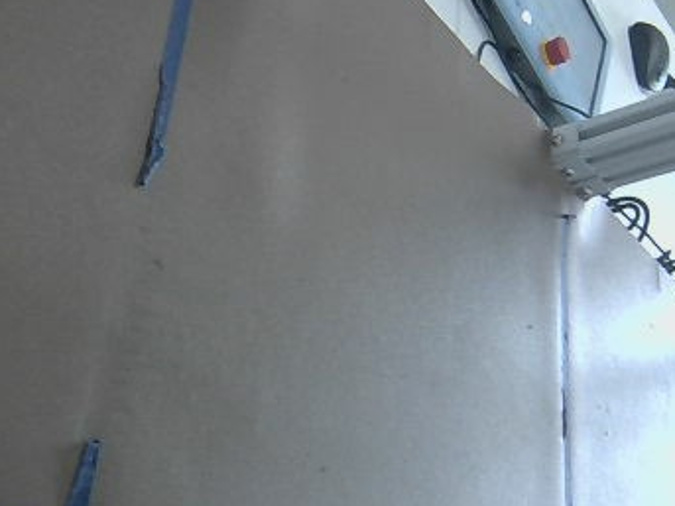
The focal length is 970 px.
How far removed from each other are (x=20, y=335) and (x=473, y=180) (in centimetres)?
35.8

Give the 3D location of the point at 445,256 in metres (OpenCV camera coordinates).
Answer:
(0.066, 0.003, 0.587)

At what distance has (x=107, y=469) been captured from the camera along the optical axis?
0.35 m

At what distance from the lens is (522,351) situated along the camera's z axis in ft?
2.04

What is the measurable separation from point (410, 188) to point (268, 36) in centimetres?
12.9

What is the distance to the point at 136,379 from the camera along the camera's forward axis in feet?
1.24

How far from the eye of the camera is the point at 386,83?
0.58 metres

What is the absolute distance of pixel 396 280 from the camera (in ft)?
1.77

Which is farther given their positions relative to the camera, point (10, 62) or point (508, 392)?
point (508, 392)

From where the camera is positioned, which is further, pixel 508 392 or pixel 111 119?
pixel 508 392

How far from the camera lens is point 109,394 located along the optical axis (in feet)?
1.20

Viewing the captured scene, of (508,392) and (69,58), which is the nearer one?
(69,58)

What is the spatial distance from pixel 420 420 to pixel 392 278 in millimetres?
79

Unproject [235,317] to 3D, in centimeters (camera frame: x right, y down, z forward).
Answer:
(-4.6, 2.9, 42.9)

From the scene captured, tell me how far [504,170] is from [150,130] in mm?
323

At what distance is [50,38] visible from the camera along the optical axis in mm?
389

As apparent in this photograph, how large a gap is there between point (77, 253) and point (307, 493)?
0.15 m

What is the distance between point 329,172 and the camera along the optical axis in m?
0.51

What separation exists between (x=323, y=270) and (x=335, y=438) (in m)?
0.09

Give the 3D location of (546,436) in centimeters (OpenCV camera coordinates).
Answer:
(13.5, 11.9, 62.0)

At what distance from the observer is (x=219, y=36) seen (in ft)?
1.55
